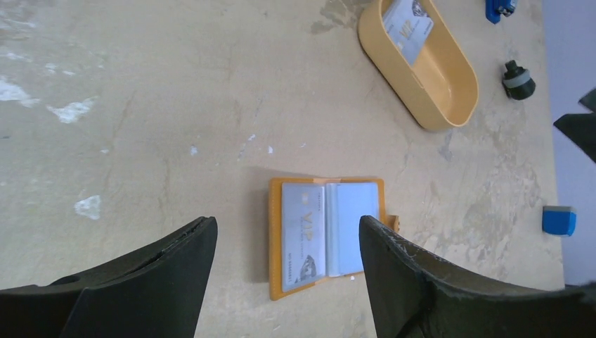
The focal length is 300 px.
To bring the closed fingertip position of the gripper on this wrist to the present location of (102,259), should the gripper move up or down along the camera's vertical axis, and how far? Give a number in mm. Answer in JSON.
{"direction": "down", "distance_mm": 38}

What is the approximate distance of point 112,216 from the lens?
0.729ft

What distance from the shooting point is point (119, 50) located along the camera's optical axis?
23.3 cm

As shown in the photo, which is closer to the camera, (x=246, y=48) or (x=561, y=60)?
(x=246, y=48)

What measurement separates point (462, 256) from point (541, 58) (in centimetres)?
46.9

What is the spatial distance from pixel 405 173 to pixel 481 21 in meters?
0.33

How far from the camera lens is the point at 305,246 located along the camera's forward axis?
0.28 metres

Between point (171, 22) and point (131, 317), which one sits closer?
point (131, 317)

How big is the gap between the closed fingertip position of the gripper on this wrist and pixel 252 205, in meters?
0.14

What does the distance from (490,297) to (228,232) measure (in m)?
0.24

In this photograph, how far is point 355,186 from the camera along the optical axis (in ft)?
1.05

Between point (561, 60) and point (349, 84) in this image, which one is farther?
point (561, 60)

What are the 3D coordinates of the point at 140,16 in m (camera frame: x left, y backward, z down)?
(0.131, -0.242, -0.126)

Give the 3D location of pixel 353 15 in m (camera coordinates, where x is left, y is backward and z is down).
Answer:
(-0.061, -0.358, -0.187)

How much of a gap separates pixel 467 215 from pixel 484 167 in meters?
0.09

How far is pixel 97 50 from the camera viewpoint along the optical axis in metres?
0.23

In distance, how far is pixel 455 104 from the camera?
0.42m

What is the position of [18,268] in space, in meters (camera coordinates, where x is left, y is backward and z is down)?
(0.184, -0.194, 0.063)

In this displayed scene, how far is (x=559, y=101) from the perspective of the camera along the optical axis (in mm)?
610

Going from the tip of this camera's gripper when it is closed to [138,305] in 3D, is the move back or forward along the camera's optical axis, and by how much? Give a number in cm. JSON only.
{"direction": "back", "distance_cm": 7.1}

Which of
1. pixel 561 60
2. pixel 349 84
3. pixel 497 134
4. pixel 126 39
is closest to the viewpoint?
pixel 126 39

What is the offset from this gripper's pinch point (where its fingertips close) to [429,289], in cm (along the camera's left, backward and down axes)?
(-3.7, 7.9, 0.2)

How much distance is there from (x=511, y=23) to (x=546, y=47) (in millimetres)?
141

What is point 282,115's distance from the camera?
0.30 metres

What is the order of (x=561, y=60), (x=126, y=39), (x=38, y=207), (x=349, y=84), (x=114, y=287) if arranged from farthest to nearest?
(x=561, y=60), (x=349, y=84), (x=126, y=39), (x=38, y=207), (x=114, y=287)

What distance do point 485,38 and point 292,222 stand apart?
1.576 ft

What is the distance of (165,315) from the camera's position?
0.09 m
